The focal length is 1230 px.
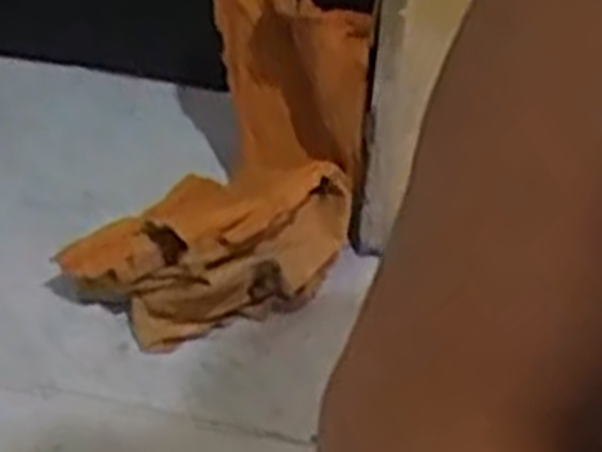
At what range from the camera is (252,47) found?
797 mm

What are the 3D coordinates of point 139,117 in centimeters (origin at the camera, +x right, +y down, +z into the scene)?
(-12.3, -8.2, 92.9)

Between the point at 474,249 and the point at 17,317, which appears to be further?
the point at 17,317

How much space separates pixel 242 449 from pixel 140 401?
0.070m

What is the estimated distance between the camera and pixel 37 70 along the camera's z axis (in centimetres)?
98.9

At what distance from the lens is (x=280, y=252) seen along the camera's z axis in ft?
2.461

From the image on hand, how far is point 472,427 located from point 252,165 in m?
0.515

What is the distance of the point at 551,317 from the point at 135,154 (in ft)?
2.074

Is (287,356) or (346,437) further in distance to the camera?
(287,356)

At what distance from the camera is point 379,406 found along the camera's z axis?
31.8 cm

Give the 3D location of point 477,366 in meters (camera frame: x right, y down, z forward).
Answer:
(0.042, 0.033, 0.298)

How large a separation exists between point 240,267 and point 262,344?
57 mm

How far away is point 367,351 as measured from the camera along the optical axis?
323mm

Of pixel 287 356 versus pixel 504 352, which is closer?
pixel 504 352

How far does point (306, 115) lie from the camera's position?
793 millimetres

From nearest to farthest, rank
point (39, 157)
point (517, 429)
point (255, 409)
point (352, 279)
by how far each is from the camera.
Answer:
point (517, 429) → point (255, 409) → point (352, 279) → point (39, 157)

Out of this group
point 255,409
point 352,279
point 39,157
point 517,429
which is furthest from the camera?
point 39,157

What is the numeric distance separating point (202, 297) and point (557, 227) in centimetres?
46.1

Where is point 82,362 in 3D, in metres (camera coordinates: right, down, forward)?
(-0.131, 0.082, 0.736)

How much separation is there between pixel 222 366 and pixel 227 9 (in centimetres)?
23.1

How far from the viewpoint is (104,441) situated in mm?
694

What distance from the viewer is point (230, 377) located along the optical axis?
728 millimetres

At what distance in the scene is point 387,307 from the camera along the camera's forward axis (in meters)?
0.320
